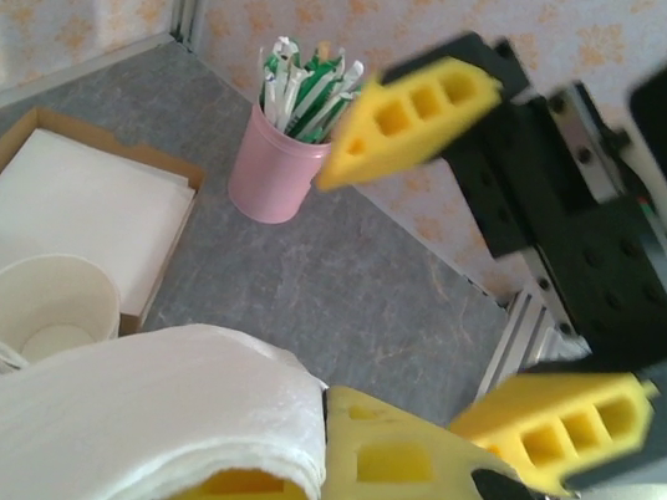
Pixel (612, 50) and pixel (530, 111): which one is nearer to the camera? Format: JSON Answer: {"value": "pixel (530, 111)"}
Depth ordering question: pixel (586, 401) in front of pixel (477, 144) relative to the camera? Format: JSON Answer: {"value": true}
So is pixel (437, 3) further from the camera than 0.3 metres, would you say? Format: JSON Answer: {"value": true}
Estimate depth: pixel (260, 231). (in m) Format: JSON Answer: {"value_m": 0.659}
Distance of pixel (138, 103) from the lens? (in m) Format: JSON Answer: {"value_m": 0.695}
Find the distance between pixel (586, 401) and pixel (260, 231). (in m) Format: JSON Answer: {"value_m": 0.545}
